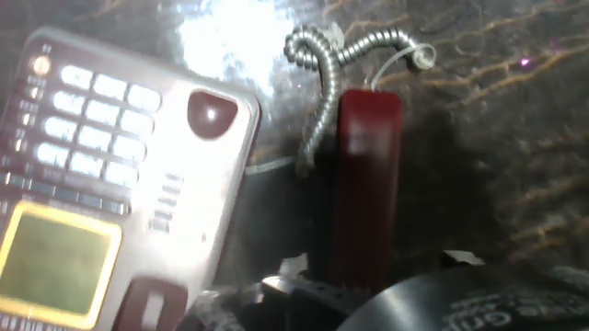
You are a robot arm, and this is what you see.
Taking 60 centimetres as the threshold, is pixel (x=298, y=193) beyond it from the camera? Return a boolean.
False

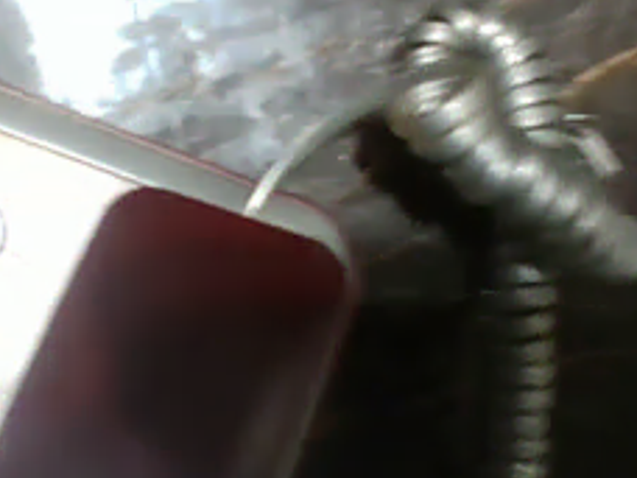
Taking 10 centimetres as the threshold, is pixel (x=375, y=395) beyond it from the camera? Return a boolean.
True

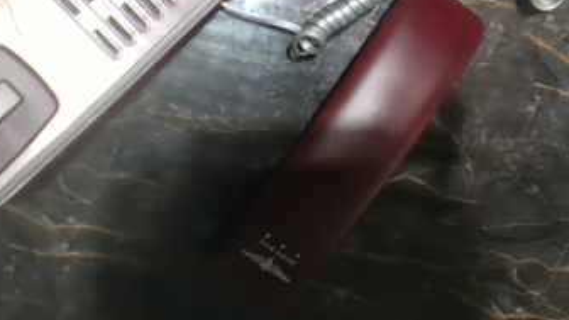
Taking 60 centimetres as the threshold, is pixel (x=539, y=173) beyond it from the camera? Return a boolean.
False

